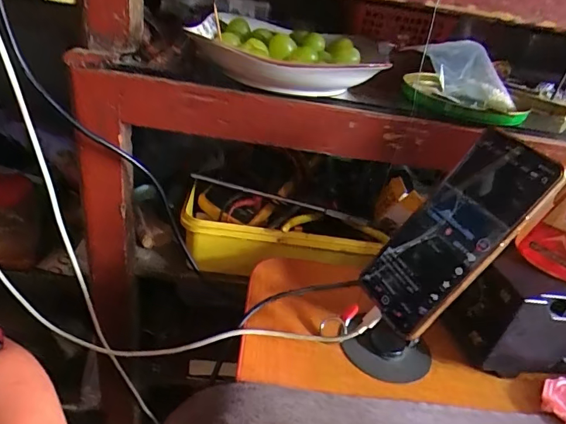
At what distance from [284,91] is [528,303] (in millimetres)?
271

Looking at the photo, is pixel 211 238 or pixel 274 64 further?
pixel 211 238

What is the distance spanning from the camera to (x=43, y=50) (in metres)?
0.43

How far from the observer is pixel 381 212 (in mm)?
568

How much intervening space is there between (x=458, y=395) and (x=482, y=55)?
329mm

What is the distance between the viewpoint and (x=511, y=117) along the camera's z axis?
43.7 cm

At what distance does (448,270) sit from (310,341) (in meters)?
0.14

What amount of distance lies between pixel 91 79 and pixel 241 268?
0.873ft

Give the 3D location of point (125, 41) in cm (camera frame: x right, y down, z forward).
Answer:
(-14.4, -15.7, 40.8)

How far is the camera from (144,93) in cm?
40.2

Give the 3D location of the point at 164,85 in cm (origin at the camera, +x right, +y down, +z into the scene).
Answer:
(-11.0, -11.7, 41.2)

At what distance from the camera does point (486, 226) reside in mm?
325

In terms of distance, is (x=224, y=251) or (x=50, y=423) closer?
(x=50, y=423)

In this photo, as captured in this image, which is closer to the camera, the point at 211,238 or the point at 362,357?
the point at 362,357

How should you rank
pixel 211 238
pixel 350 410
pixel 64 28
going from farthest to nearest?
pixel 211 238 > pixel 64 28 > pixel 350 410

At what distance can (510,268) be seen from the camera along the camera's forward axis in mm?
392

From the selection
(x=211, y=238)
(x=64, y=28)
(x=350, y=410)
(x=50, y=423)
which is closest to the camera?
(x=50, y=423)

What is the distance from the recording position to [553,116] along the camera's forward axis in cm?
49.5

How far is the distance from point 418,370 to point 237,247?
0.789 ft

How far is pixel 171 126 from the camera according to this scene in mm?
434

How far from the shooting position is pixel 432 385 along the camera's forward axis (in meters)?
0.38

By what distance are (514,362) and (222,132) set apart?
1.107 ft

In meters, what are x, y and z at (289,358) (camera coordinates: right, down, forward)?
(0.005, 0.126, 0.382)
